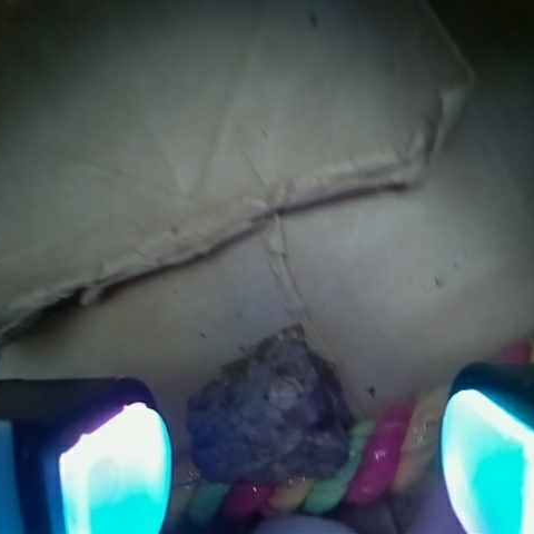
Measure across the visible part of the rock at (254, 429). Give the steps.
Real span ≈ 4.3 cm
Edge pixels: (192, 460), (341, 386)
Span in the image = √((341 - 192)² + (460 - 386)²) = 166 px
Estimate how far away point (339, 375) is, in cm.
10.1
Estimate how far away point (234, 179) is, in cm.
10.1
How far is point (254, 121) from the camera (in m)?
0.10
